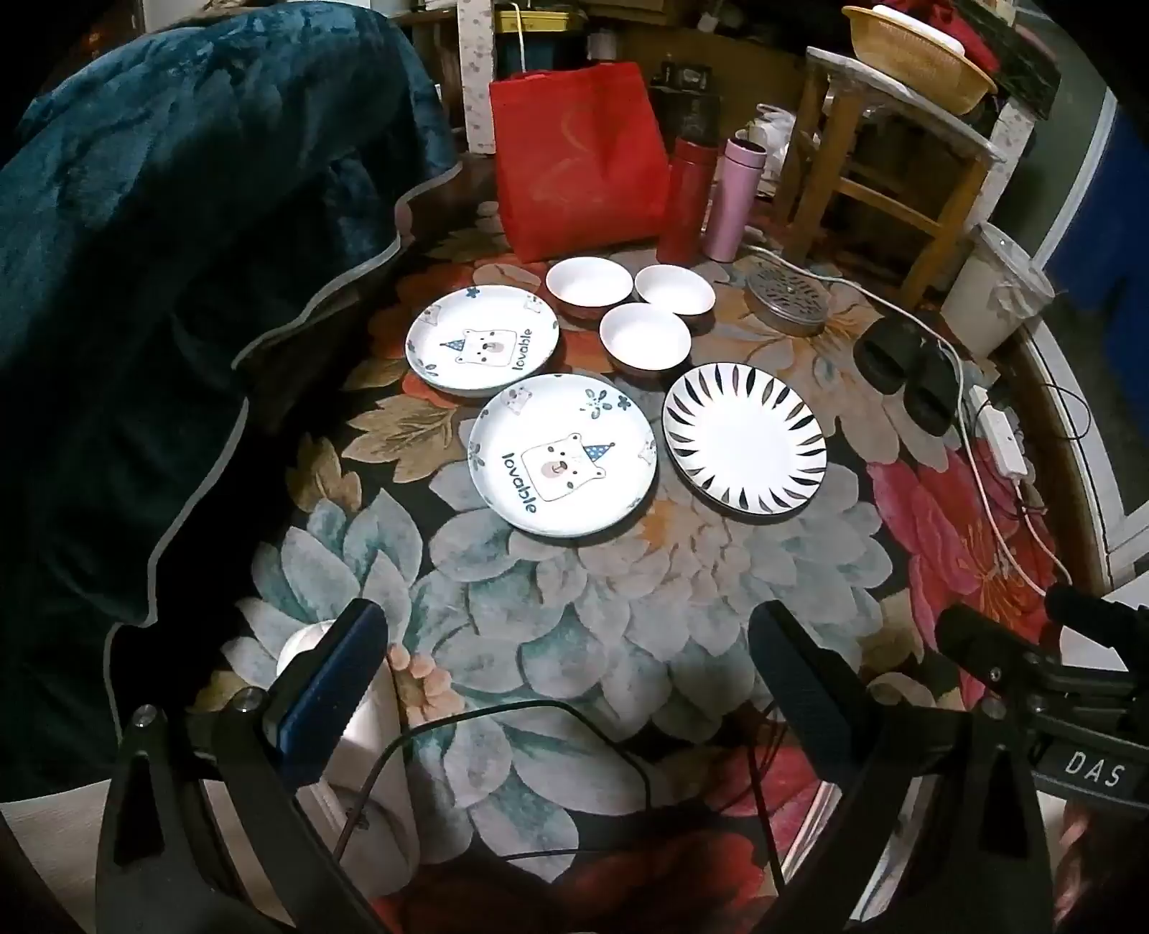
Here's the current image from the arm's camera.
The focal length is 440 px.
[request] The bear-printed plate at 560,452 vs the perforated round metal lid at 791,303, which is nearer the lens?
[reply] I'd say the bear-printed plate.
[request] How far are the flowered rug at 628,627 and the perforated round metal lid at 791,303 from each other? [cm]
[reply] 51.9 centimeters or so.
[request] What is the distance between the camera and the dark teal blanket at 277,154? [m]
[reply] Close to 0.251 meters.
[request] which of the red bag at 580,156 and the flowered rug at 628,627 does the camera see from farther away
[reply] The red bag is deeper.
